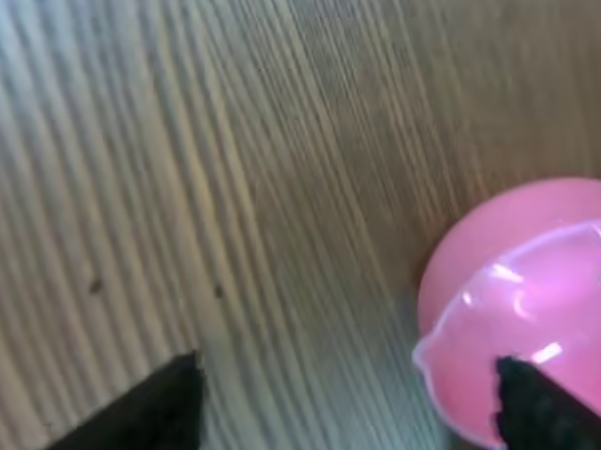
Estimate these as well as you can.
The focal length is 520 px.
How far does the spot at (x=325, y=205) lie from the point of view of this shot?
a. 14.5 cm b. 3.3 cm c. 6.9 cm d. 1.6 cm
a. 14.5 cm
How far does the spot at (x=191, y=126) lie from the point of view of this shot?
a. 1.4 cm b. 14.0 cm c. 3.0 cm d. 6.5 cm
b. 14.0 cm
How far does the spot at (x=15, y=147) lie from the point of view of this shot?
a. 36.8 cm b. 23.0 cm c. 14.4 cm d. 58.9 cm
c. 14.4 cm
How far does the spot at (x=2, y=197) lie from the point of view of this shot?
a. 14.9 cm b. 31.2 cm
a. 14.9 cm
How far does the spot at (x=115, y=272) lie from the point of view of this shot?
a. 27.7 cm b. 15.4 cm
b. 15.4 cm
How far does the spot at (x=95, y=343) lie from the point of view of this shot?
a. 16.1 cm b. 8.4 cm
a. 16.1 cm
